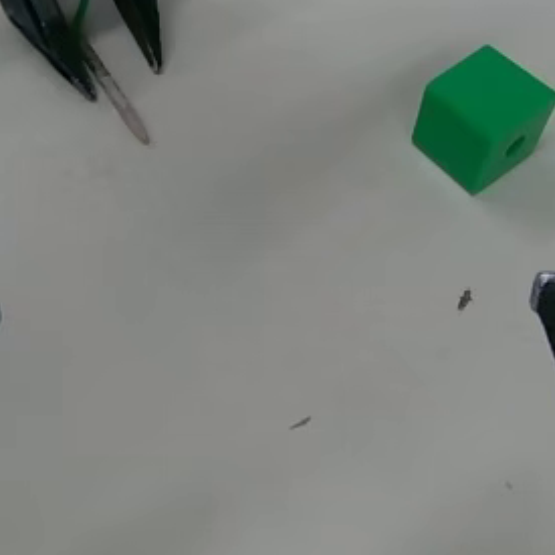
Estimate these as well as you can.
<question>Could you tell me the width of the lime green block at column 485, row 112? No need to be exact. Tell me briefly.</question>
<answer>Maybe 4 cm.</answer>
